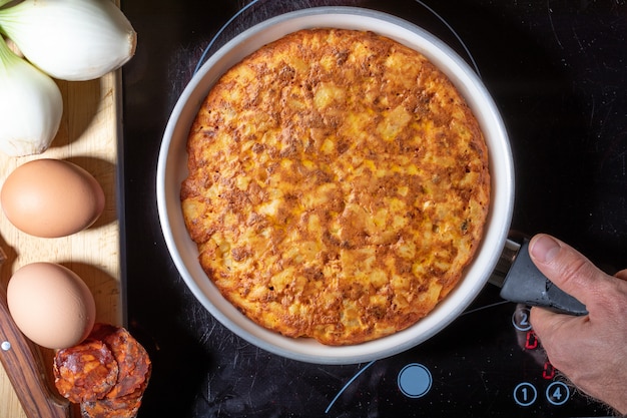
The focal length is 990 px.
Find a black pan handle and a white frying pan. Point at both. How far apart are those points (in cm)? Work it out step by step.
Black pan handle: at (536, 286), depth: about 58.7 cm
White frying pan: at (177, 172), depth: about 59.6 cm
Gap in the image plane: about 22.4 cm
Depth gap = 59.6 - 58.7 = 0.9 cm
Total distance = sqrt(gap in the image plane^2 + depth gap^2) = sqrt(22.4^2 + 0.9^2) = 22.4 cm
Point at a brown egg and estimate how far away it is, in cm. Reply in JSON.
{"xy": [51, 305], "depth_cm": 56.3}
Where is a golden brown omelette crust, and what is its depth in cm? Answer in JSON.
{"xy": [335, 185], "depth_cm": 57.3}
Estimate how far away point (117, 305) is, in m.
0.610
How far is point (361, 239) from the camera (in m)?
0.575
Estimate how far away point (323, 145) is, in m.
0.573
